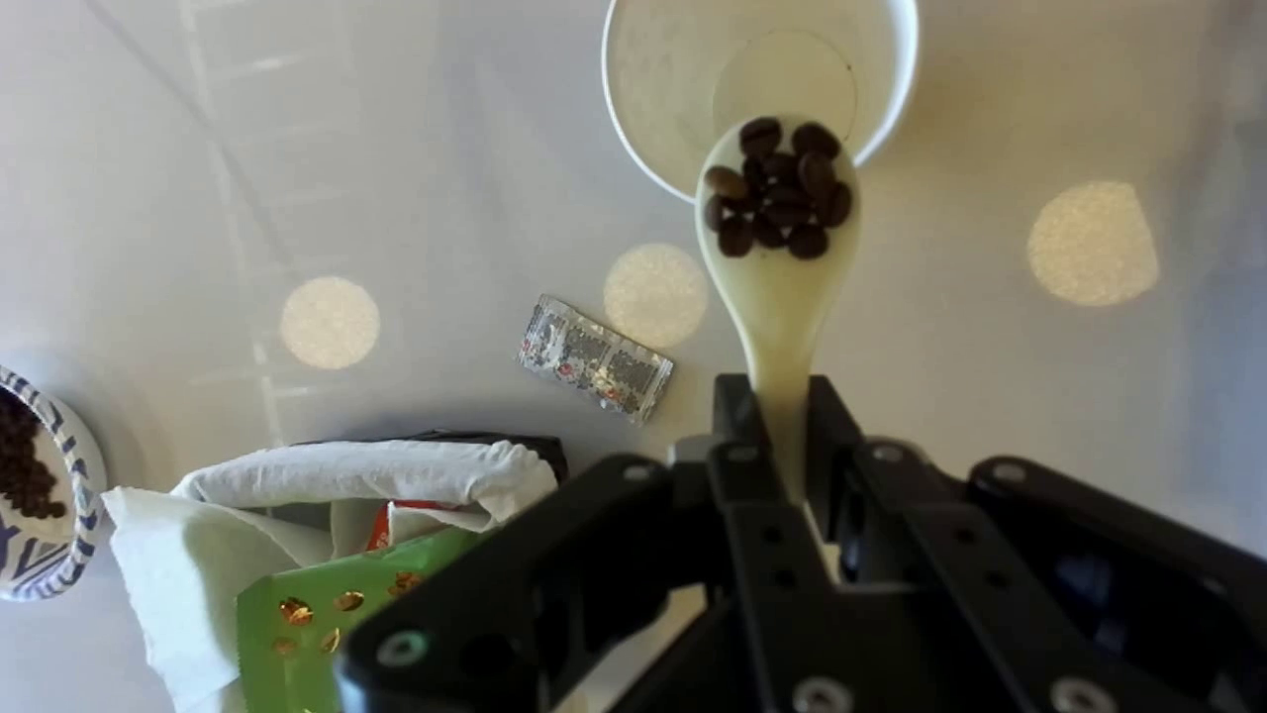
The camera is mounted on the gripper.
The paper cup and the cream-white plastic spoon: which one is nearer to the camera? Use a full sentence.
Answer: Out of the paper cup and the cream-white plastic spoon, closest to the camera is the cream-white plastic spoon.
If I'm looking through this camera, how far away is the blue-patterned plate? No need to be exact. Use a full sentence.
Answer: The distance between the lens and the blue-patterned plate is 413 mm.
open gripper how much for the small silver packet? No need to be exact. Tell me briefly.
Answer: For the small silver packet, the width is 34 mm.
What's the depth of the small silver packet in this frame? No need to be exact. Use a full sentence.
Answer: The distance from the camera to the small silver packet is 352 mm.
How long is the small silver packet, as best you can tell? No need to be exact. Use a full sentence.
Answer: In real life, the small silver packet is about 75 mm long.
